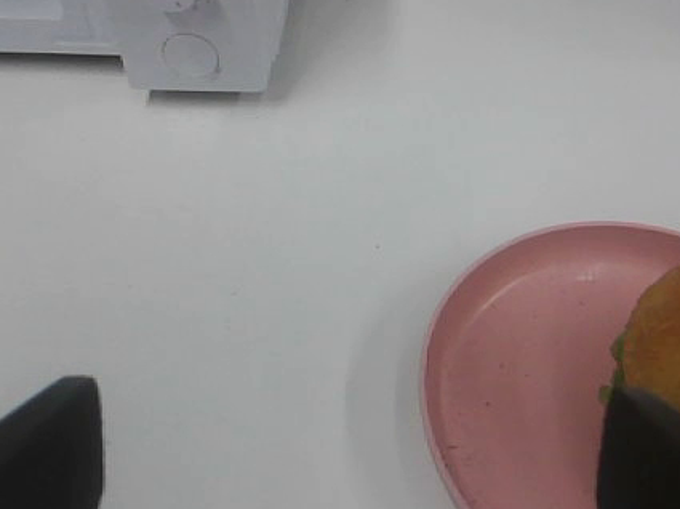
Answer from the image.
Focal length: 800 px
How big is the depth gap between point (x=556, y=210) and point (x=359, y=372)? Report lengths in centimeters. Digits only.

6.5

So how far away from us is point (x=636, y=368) in this picture? Report lengths in centimeters. Digits only.

31.3

How much more distant than point (x=40, y=464) is point (x=608, y=18)? Report lengths in centimeters. Digits only.

48.7

What distance is point (x=669, y=189) from the camera at? Report lengths in centimeters. Digits only.

47.1

how far away is point (x=280, y=170) from the camera in this shot
Report lengths in centimeters. Digits only.

49.2

Please estimate how far point (x=359, y=372) lies from point (x=669, y=189). Report lengths in centimeters. Digits only.

22.1

